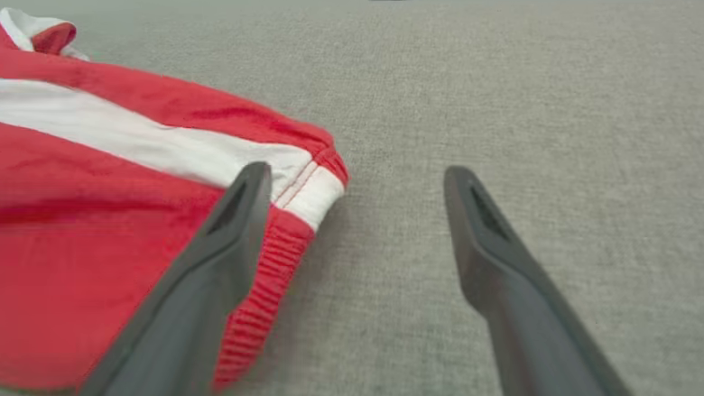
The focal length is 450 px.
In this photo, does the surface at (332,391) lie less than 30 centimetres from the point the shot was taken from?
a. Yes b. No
a. Yes
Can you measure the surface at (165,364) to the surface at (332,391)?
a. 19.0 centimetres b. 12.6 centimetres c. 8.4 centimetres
c. 8.4 centimetres
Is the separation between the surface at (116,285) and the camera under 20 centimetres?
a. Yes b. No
a. Yes
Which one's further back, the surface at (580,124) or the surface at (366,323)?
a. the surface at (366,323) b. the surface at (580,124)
b. the surface at (580,124)
